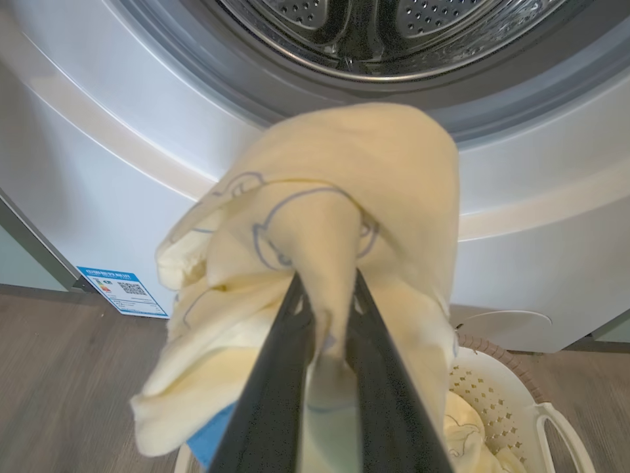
### Work out how far the pale yellow garment seen at (385, 171) is from the camera's viewpoint.
[1] 5.8 centimetres
[2] 10.5 centimetres
[3] 3.2 centimetres
[4] 19.1 centimetres
[2] 10.5 centimetres

### Find the depth of the spot at (438, 159).
[1] 20.3 centimetres
[2] 11.9 centimetres
[2] 11.9 centimetres

### I need to know which of the spot at (596, 100) and the spot at (84, 183) is farther from the camera.
[1] the spot at (596, 100)
[2] the spot at (84, 183)
[2] the spot at (84, 183)

